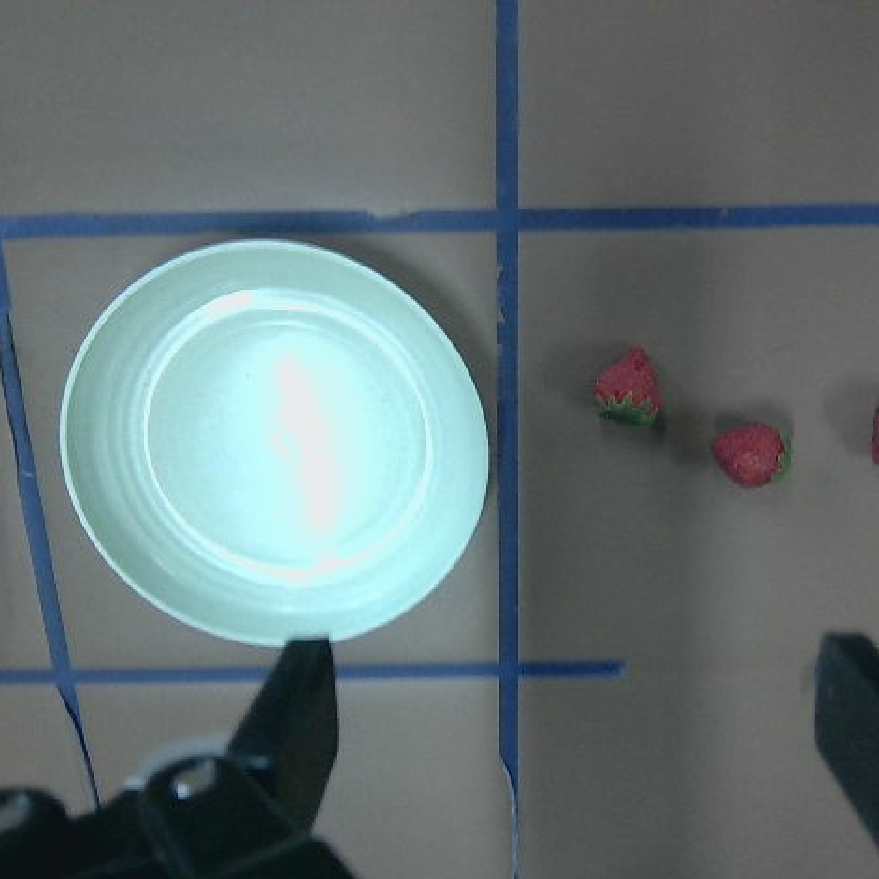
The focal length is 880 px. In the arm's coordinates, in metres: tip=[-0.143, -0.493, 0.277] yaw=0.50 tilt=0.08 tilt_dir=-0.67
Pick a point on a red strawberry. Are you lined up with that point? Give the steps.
Red strawberry: at (752, 453)
Where the gripper would land: (531, 371)
Error right in the image ≈ 0.100 m
Error up in the image ≈ -0.035 m
Image right, in the arm's axes = (cos(yaw), sin(yaw)) = (cos(0.50), sin(0.50)) = (0.878, 0.479)
Image up, in the arm's axes = (-sin(yaw), cos(yaw)) = (-0.479, 0.878)
Move = error right × image right + error up × image up = 0.100 × (0.878, 0.479) + (-0.035) × (-0.479, 0.878) = (0.105, 0.017) m
Target = tip + move = (-0.143, -0.493) + (0.105, 0.017) = (-0.038, -0.476) m
Length of the move = √(0.105² + 0.017²) = 0.106 m
Lined up (within 0.02 m)? 0.106 ≥ 0.02, so no
